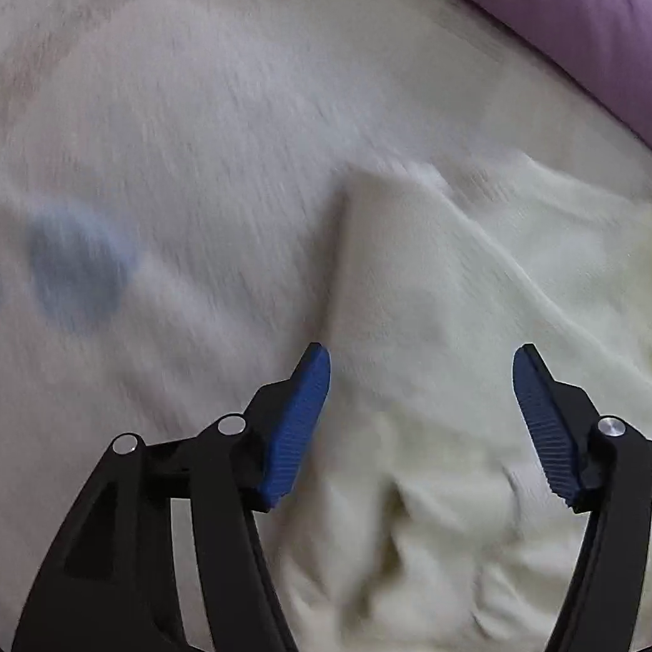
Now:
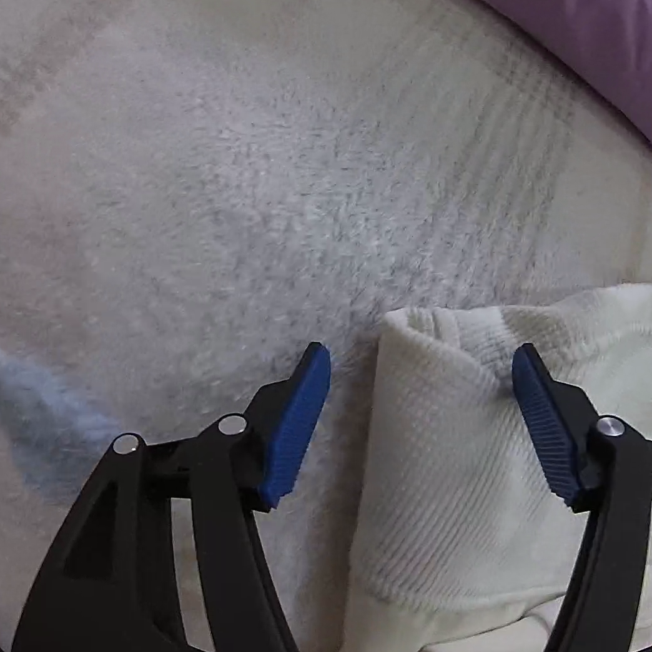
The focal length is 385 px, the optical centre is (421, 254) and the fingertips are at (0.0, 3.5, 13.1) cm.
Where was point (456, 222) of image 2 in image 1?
[406, 117]
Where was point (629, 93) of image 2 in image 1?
[548, 38]
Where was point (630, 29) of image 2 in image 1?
out of view
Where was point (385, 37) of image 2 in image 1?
out of view
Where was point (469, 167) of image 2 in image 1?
[415, 83]
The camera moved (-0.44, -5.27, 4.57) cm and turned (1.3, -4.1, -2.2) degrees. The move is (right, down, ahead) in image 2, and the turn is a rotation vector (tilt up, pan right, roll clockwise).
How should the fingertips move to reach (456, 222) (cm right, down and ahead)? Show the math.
Same point in image 1: (406, 117)
Lens distortion: too large to triangulate
Depth by eye ≈ 13.8 cm
Right of the camera = (x - centre x) × depth / focal length = (456 - 421) × 13.8 / 385 = 1.3 cm
Down from the camera = (y - centre y) × depth / focal length = (222 - 254) × 13.8 / 385 = -1.1 cm
From the fingertips = (right, down, depth) - fingertips = (1.3, -1.1, 13.8) - (0.0, 3.5, 13.1) = (1.3, -4.6, 0.7) cm
Would the fingertips close on that exact spot? no
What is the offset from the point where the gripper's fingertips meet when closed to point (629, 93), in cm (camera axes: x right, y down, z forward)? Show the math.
Same point in image 1: (548, 38)
Lens distortion: too large to triangulate
Depth by eye ≈ 19.6 cm
Right of the camera ≈ 12.8 cm
Down from the camera ≈ -9.8 cm
From the fingertips = (right, down, depth) - fingertips = (12.8, -9.8, 19.6) - (0.0, 3.5, 13.1) = (12.8, -13.3, 6.5) cm
Would the fingertips close on that exact spot? no
